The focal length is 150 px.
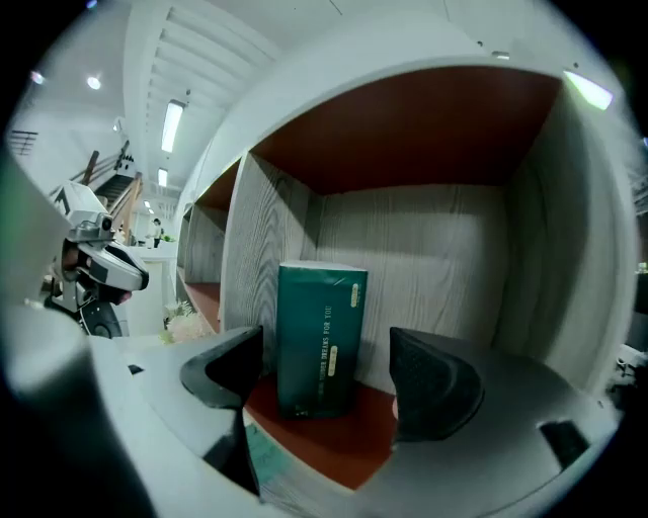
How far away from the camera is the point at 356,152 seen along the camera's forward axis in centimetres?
13.1

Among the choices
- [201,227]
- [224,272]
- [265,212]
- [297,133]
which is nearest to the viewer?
[297,133]

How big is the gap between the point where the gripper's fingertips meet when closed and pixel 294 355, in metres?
0.045

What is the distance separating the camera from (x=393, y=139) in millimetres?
104

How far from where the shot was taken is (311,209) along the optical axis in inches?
9.01

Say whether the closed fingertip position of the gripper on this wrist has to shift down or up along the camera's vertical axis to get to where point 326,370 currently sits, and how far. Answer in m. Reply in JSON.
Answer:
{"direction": "down", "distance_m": 0.057}

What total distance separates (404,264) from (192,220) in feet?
1.533

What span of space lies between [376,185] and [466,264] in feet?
0.482

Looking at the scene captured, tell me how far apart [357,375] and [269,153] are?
0.316 meters

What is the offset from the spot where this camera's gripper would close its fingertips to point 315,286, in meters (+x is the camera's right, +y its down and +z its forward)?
(-0.001, -0.028, 0.019)

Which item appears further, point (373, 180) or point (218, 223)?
point (218, 223)

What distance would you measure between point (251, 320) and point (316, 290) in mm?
92

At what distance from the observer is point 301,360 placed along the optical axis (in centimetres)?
12.4

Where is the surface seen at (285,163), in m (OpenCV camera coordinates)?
(-0.047, -0.111, 0.162)

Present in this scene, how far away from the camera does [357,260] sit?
20.8 centimetres

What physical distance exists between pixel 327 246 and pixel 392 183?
0.419ft

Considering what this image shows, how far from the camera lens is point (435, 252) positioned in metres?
0.154

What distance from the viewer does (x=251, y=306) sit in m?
0.156

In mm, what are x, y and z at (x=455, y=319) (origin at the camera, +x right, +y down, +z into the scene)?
(147, 71, 135)

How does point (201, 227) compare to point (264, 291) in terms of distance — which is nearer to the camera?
point (264, 291)

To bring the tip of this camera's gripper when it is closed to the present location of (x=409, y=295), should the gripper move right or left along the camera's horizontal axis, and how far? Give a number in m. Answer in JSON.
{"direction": "right", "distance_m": 0.109}

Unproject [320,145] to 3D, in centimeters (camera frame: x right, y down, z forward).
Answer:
(-0.4, -10.7, 12.8)

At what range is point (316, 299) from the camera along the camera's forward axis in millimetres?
125

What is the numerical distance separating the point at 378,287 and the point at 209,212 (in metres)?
0.441

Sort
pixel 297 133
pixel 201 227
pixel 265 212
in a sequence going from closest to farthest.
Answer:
pixel 297 133 → pixel 265 212 → pixel 201 227

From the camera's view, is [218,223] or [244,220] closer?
[244,220]

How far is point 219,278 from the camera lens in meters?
0.385
